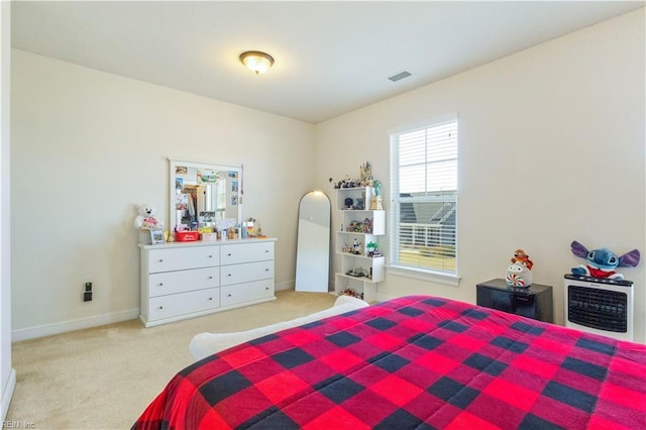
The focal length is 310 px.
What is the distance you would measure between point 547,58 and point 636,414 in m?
2.90

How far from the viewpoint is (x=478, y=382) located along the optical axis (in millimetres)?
1074

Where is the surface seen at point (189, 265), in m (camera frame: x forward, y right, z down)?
(3.54, -1.53, 0.58)

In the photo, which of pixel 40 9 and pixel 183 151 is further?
pixel 183 151

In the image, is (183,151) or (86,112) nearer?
(86,112)

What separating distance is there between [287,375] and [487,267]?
9.05ft

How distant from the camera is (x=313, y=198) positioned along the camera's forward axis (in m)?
5.03

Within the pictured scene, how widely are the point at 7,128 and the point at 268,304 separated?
3014 millimetres

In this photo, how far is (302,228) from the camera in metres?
4.96

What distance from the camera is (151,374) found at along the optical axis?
2.32 metres

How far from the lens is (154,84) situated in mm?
3668

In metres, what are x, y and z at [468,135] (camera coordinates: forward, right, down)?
(3.29, 1.55, -0.84)

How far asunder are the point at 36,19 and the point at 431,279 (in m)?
4.40

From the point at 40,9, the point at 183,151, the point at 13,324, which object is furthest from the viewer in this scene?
the point at 183,151

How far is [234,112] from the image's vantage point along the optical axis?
4.36 metres

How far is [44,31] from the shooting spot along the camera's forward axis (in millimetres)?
2637

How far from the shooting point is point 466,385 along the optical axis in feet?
3.47

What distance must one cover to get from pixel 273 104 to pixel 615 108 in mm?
3629

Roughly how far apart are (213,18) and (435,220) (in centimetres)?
300

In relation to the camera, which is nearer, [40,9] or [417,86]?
[40,9]

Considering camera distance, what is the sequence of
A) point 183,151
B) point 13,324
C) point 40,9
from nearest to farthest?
point 40,9, point 13,324, point 183,151

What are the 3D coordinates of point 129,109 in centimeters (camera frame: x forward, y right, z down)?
(353, -220, -120)

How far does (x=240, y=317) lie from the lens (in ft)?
11.7
